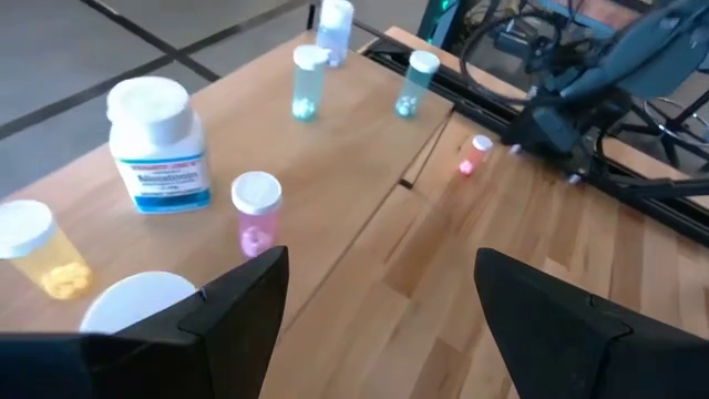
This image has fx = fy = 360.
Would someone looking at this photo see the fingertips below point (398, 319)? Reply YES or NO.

NO.

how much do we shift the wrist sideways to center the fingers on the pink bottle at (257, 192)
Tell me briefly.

0.065 m to the left or so.

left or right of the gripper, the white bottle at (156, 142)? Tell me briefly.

Left, I think.

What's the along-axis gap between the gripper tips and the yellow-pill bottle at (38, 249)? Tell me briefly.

Around 0.049 m to go.

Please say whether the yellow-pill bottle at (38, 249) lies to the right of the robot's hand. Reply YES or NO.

NO

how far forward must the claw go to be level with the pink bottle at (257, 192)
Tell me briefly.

The pink bottle at (257, 192): 0.091 m.

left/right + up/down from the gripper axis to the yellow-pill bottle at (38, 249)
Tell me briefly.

Move 0.157 m to the left and 0.021 m down.

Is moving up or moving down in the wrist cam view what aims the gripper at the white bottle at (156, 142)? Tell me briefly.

Looks like up.

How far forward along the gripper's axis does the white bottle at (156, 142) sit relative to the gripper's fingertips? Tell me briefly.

Roughly 0.099 m ahead of the tips.

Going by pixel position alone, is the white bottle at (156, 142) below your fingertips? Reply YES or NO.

NO.

